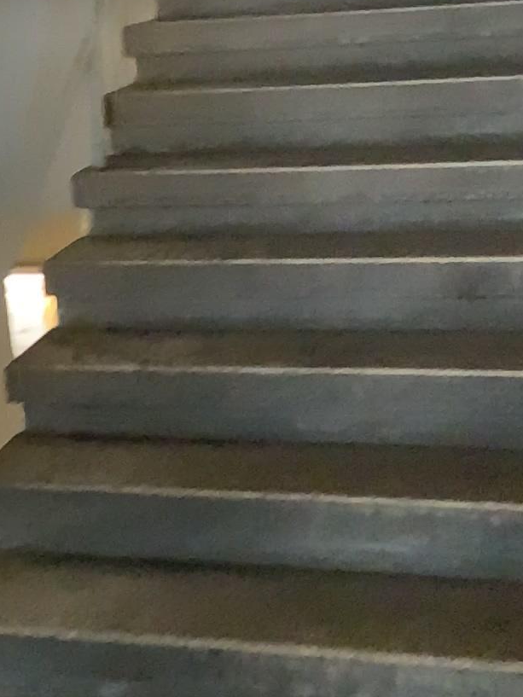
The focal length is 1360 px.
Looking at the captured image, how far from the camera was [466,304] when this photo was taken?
2954 millimetres

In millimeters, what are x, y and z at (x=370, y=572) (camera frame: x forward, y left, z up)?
(2537, -198, -412)

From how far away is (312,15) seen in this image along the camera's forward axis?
377 centimetres

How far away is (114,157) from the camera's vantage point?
3592 mm

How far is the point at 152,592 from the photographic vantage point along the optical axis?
2.54 metres

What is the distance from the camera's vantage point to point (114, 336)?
3.06 meters

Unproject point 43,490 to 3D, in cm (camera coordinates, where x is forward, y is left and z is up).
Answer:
(273, 44, -29)

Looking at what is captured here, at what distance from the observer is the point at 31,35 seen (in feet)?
14.2

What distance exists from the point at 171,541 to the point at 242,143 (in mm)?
1267

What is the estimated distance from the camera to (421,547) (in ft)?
8.39

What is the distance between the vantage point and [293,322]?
298 centimetres

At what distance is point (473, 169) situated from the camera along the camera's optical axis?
333cm

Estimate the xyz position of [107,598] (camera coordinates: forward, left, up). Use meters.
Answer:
(2.52, 0.29, -0.46)
